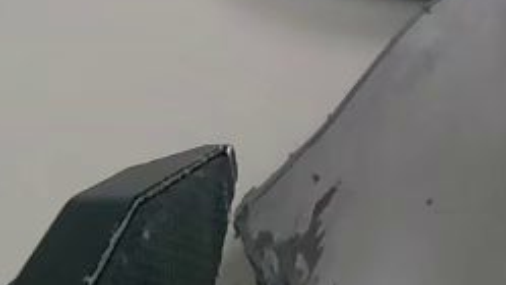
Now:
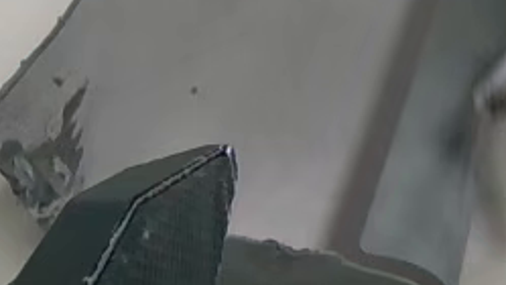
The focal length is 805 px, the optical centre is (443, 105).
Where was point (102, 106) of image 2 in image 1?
[349, 208]
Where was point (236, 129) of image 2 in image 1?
[458, 246]
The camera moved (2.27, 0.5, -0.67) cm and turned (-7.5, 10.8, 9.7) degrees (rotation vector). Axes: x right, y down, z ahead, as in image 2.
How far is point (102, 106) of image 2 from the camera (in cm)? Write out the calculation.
Same point in image 1: (349, 208)
Lens distortion: small
Without the rotation = (349, 208) rotated by (7.5, -10.8, -9.7) degrees = (203, 132)
Shift in x = 203 - 102 = 101 px
Pixels from centre = 203 - 443 = -240 px
Depth = (focal length * move right - pixels from centre * move ahead) / shift = (805 * 2.27 - (-240) * (-0.67)) / 101 = (1827.35 - 160.8) / 101 = 1666.55 / 101 = 16.5 cm
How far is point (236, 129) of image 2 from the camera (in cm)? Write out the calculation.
Same point in image 1: (458, 246)
Lens distortion: small
Without the rotation = (458, 246) rotated by (7.5, -10.8, -9.7) degrees = (321, 149)
Shift in x = 321 - 236 = 85 px
Pixels from centre = 321 - 443 = -122 px
Depth = (focal length * move right - pixels from centre * move ahead) / shift = (805 * 2.27 - (-122) * (-0.67)) / 85 = (1827.35 - 81.74) / 85 = 1745.61 / 85 = 20.5 cm
